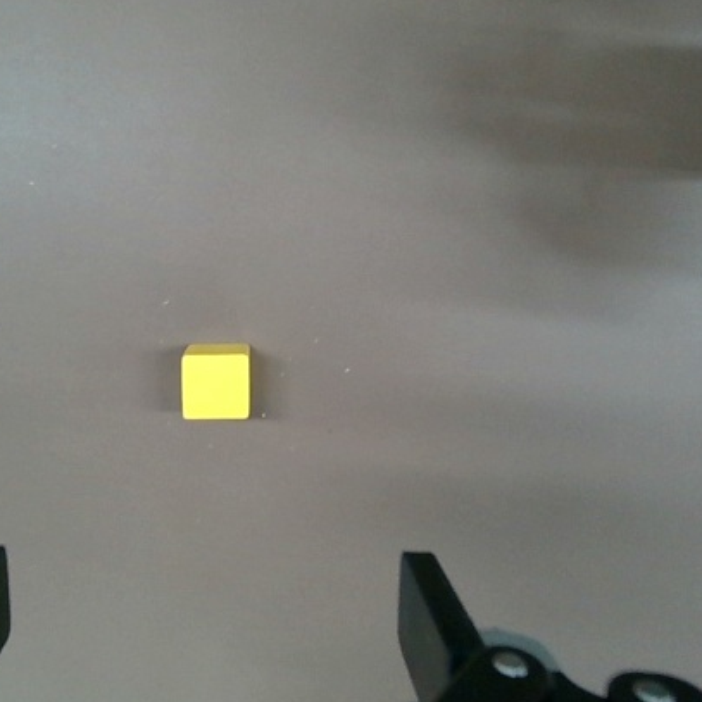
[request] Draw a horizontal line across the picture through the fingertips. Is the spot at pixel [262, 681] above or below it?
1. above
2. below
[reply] 2. below
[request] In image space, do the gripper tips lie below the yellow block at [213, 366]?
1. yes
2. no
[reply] 1. yes
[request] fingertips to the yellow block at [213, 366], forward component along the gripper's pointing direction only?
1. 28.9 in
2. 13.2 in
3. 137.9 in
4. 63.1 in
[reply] 2. 13.2 in
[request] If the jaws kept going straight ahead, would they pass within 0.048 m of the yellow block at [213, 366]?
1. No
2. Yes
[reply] 2. Yes
